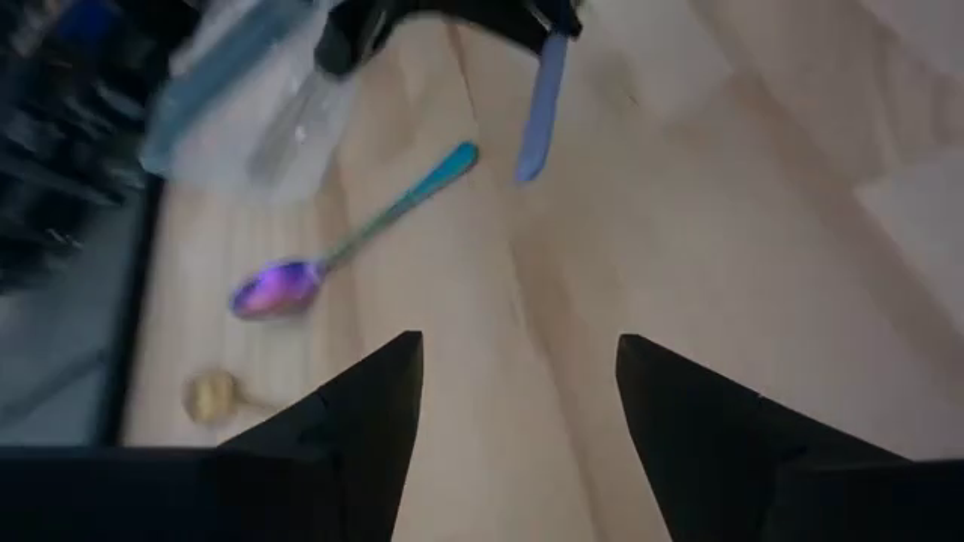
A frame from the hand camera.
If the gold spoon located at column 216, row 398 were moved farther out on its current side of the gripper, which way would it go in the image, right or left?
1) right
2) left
2
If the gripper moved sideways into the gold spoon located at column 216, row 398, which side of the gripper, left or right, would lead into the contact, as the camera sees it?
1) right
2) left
2
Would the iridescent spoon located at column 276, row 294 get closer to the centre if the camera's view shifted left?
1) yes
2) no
1
